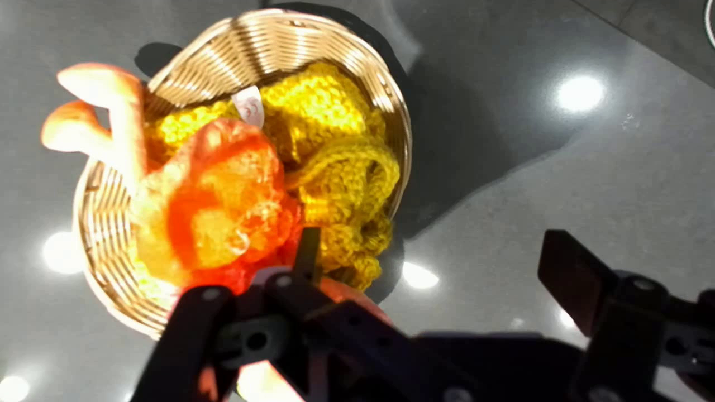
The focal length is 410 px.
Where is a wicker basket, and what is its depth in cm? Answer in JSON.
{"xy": [259, 45], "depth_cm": 24.2}
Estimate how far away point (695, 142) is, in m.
0.298
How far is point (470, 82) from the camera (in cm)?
28.6
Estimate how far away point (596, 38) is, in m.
0.279
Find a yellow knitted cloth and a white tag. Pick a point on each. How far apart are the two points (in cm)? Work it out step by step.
Yellow knitted cloth: pixel (324, 127), depth ≈ 22.2 cm
White tag: pixel (247, 99), depth ≈ 22.8 cm
Offset across the image ≈ 4.6 cm
Depth offset = 22.8 − 22.2 = 0.6 cm
Distance = √(offset across the image² + depth offset²) = √(4.6² + 0.6²) = 4.6 cm
